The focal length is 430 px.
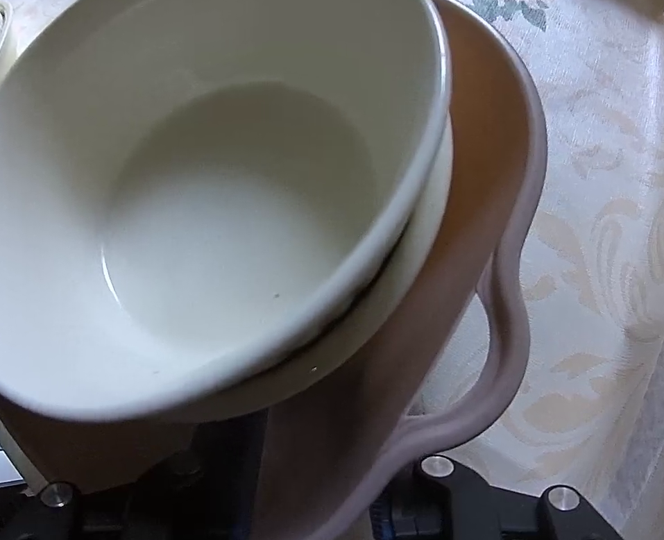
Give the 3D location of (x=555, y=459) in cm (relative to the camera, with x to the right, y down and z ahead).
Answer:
(7.1, 5.8, 11.0)

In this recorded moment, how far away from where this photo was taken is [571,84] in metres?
0.141

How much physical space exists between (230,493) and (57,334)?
0.185 feet

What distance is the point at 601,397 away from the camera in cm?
11.2

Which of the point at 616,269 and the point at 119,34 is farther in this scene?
the point at 616,269

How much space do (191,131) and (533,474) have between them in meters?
0.150

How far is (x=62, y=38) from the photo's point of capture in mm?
91

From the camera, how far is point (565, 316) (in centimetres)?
12.2

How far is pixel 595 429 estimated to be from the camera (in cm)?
11.0

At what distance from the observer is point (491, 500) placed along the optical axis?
0.222ft

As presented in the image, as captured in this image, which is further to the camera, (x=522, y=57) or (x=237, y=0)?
(x=522, y=57)

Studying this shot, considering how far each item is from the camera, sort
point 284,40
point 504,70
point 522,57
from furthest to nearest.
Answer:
point 522,57
point 284,40
point 504,70

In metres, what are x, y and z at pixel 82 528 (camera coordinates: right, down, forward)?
(-0.048, 0.050, 0.061)

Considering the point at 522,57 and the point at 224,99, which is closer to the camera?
the point at 224,99

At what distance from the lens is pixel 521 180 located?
7.6 cm

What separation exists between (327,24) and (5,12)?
0.896 ft

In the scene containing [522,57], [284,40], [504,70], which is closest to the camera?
[504,70]

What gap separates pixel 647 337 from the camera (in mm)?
112

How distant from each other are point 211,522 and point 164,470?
0.016 meters

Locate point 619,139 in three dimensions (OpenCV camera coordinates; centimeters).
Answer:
(11.2, -5.0, 13.2)

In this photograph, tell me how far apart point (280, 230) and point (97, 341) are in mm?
55

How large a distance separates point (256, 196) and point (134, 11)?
0.068m

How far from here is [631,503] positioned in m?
0.098
